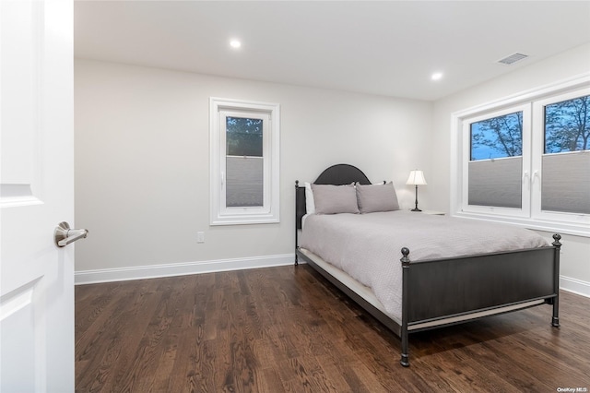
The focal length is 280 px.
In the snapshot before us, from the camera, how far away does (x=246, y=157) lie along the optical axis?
3.74 meters

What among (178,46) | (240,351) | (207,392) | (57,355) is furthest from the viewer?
(178,46)

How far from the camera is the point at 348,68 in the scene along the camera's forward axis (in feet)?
10.9

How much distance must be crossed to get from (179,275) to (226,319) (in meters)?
1.39

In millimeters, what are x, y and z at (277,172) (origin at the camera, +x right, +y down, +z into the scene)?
(-233, -321, 3764)

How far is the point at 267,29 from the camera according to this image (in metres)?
2.49

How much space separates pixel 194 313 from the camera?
7.80 ft

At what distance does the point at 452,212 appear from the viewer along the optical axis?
425cm

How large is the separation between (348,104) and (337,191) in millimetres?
1469

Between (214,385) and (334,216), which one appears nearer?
(214,385)

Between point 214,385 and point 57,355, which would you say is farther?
point 214,385

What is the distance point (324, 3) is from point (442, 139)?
3191 mm

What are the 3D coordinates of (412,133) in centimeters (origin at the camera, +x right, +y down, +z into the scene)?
(192, -103, 450)

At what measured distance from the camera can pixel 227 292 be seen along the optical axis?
2814 mm

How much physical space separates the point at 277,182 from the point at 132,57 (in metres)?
2.17

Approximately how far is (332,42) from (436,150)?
2.79 metres

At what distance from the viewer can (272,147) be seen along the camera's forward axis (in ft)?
12.4

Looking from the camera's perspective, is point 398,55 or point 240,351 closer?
point 240,351

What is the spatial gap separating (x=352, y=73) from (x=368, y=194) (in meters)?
1.54

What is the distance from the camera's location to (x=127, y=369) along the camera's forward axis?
5.41 ft

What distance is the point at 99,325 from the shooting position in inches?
84.9

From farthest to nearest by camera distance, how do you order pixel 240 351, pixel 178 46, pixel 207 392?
1. pixel 178 46
2. pixel 240 351
3. pixel 207 392

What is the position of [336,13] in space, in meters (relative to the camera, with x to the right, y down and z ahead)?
(0.34, -1.51, 2.27)
